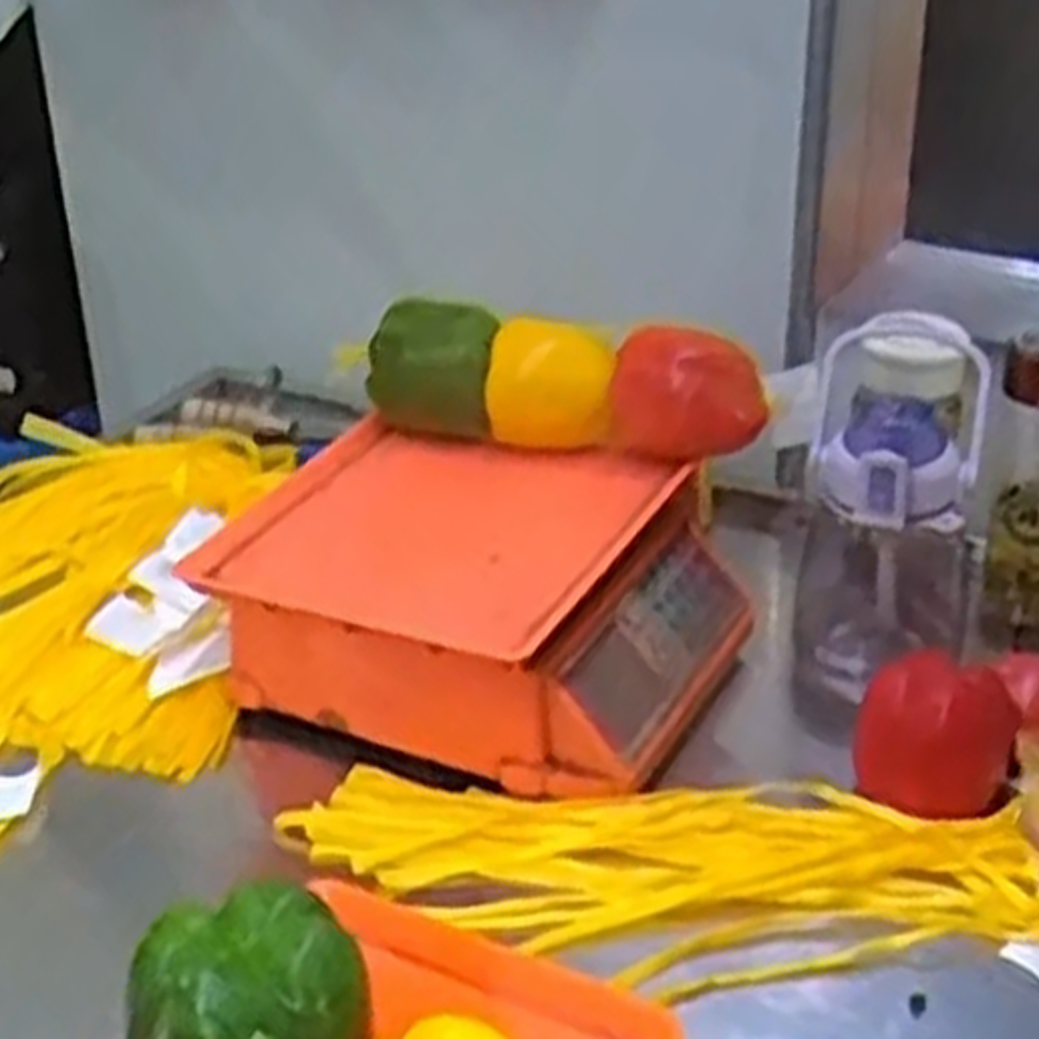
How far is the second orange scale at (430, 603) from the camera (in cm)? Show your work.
Opposite edges: (177, 570), (738, 657)
Real size ≈ 35.7 cm
Apparent size = √((738 - 177)² + (657 - 570)²) = 568 px
Focal length ≈ 1590 px
Depth = focal length · real size / apparent size = 1590 · 35.7 / 568 = 99.9 cm
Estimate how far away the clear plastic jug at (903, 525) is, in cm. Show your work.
Opposite edges: (884, 312), (844, 740)
Real size ≈ 28.6 cm
Apparent size = √((884 - 844)² + (740 - 312)²) = 430 px
Depth = focal length · real size / apparent size = 1590 · 28.6 / 430 = 105.8 cm
